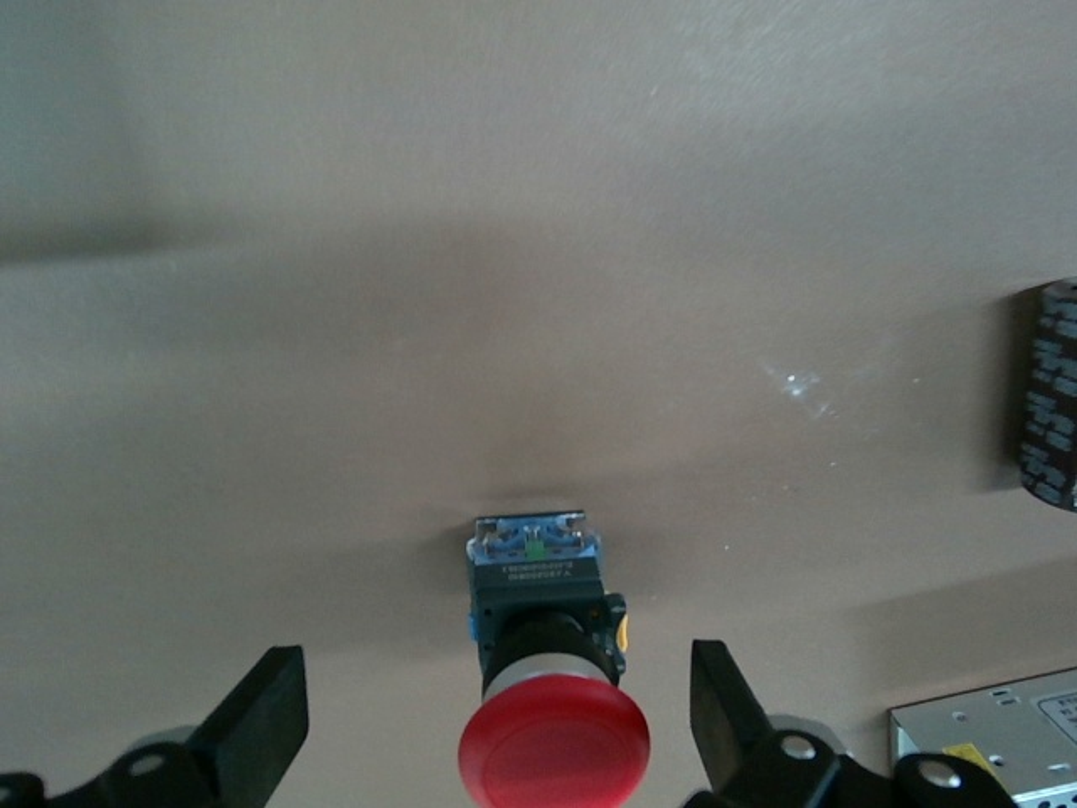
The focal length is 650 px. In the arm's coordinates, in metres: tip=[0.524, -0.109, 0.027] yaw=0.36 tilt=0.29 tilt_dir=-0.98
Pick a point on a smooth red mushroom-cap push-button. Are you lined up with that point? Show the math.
Smooth red mushroom-cap push-button: at (552, 758)
Where the gripper would land: (502, 657)
Offset right in the picture: about 0.010 m
Offset up in the picture: about 0.009 m (measured parallel to the ground, though from here the point appears below the landing spot)
Picture right, in the arm's axes = (cos(yaw), sin(yaw)) = (cos(0.36), sin(0.36)) = (0.936, 0.352)
Picture up, in the arm's axes = (-sin(yaw), cos(yaw)) = (-0.352, 0.936)
Move = offset right * picture right + offset up * picture up = 0.010 * (0.936, 0.352) + 0.009 * (-0.352, 0.936) = (0.006, 0.012) m
New position = tip + move = (0.524, -0.109) + (0.006, 0.012) = (0.530, -0.097) m
Distance to move = sqrt(0.006^2 + 0.012^2) = 0.013 m
Lined up (within 0.02 m)? 0.013 < 0.02, so yes
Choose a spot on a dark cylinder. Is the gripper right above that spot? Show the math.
Dark cylinder: at (1052, 394)
Where the gripper would land: (502, 657)
Offset right in the picture: about 0.155 m
Offset up in the picture: about 0.055 m
Picture right, in the arm's axes = (cos(yaw), sin(yaw)) = (cos(0.36), sin(0.36)) = (0.936, 0.352)
Picture up, in the arm's axes = (-sin(yaw), cos(yaw)) = (-0.352, 0.936)
Move = offset right * picture right + offset up * picture up = 0.155 * (0.936, 0.352) + 0.055 * (-0.352, 0.936) = (0.126, 0.106) m
New position = tip + move = (0.524, -0.109) + (0.126, 0.106) = (0.650, -0.003) m
Distance to move = sqrt(0.126^2 + 0.106^2) = 0.165 m
Lined up (within 0.02 m)? 0.165 >= 0.02, so no
